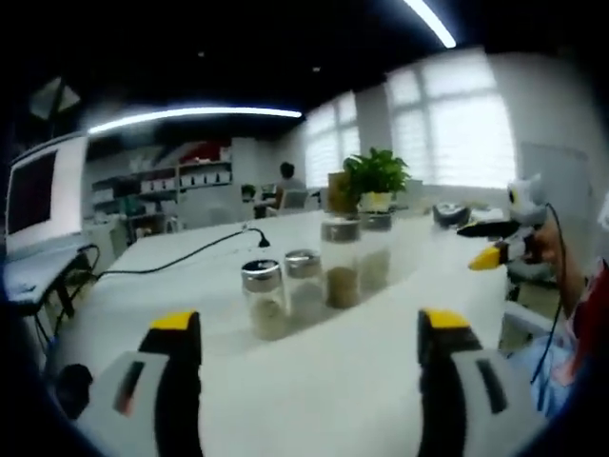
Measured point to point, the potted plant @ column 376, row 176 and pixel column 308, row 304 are 86.2 cm apart.
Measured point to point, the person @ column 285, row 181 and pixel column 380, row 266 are 270.3 cm apart.
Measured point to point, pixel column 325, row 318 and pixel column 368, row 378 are 11.3 cm apart.
